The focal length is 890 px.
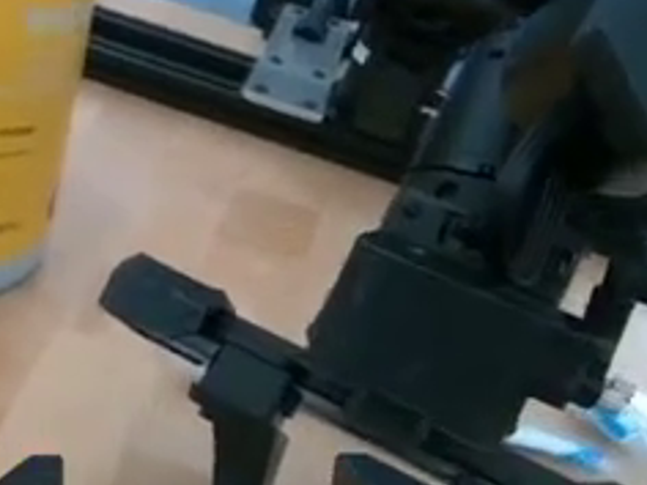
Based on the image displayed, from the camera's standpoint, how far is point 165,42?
0.576 m

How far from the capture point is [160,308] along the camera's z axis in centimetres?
25.3

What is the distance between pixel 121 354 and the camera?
0.349m

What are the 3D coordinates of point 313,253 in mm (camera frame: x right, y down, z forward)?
(-7, 6, 460)

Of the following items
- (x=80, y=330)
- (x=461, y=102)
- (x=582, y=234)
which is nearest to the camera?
(x=582, y=234)

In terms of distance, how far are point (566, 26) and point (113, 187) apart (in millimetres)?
287

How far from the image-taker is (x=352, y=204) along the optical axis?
0.517m

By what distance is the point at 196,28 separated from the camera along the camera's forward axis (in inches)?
25.91

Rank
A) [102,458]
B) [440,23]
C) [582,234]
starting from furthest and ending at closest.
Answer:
[440,23], [102,458], [582,234]

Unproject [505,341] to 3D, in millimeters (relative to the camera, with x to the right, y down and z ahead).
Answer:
(38, 22, 205)

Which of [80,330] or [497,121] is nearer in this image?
[497,121]

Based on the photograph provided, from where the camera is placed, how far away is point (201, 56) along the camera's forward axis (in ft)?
1.890

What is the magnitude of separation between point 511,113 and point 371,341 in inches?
2.60

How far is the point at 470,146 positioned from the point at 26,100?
15.1 cm

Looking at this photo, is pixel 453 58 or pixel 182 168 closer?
pixel 182 168

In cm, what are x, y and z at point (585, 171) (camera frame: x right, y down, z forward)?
(5.7, -1.5, 22.1)

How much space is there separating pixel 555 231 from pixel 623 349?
0.273 meters

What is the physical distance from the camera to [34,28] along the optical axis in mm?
291

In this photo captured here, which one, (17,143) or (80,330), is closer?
(17,143)

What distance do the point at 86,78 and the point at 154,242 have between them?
16.9 cm

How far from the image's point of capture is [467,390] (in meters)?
0.208

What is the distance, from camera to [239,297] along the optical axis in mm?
410
